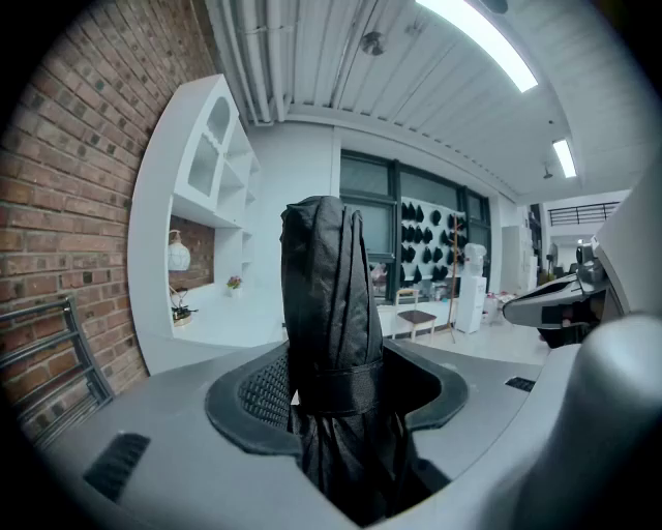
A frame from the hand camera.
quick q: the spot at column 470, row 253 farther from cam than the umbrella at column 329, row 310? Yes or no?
yes
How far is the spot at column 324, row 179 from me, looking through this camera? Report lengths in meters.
Looking through the camera, the spot at column 324, row 179 is about 1.574 meters away.
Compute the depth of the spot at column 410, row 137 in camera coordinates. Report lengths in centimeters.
The z-distance from the camera to the spot at column 410, row 137 is 167.7 centimeters.
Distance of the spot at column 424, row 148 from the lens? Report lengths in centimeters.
In camera coordinates, the spot at column 424, row 148 has a depth of 174.7 centimeters.
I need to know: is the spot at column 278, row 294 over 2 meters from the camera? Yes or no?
no
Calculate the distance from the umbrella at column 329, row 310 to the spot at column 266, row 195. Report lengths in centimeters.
Going straight from the umbrella at column 329, row 310 to the spot at column 266, row 195 covers 168.0 centimeters.
